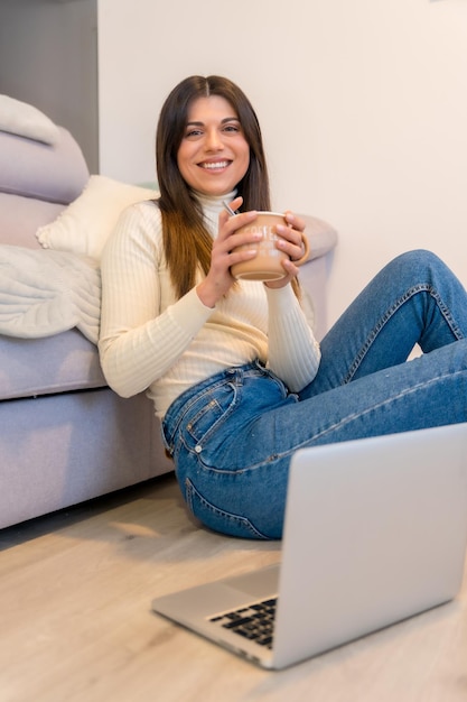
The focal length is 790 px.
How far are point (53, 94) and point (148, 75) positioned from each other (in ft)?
2.13

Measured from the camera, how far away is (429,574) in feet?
3.07

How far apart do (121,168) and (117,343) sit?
1.47 meters

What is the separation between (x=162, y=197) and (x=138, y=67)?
131cm

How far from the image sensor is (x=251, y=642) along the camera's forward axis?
0.84 m

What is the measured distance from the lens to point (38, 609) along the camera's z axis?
0.99 m

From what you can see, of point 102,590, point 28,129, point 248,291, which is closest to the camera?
point 102,590

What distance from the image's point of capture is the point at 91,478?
1.40 m

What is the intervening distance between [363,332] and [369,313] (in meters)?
0.04

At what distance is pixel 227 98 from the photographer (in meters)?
1.39

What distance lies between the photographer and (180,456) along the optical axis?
125cm

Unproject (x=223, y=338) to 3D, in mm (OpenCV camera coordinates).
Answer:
(-17, -22, 1327)

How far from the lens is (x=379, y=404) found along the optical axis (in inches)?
44.3

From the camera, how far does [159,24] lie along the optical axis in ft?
8.07

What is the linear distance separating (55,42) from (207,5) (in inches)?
34.2

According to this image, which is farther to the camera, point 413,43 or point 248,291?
point 413,43

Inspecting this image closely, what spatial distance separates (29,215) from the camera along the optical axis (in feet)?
5.81

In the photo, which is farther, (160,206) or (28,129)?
(28,129)

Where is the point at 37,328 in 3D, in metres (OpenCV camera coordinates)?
(-0.30, -0.04, 1.21)

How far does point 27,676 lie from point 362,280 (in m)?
1.62

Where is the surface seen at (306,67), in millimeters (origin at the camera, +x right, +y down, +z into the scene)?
(206, -800, 2246)

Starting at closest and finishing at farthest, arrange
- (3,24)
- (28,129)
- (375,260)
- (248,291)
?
1. (248,291)
2. (28,129)
3. (375,260)
4. (3,24)

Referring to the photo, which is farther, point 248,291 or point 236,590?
point 248,291
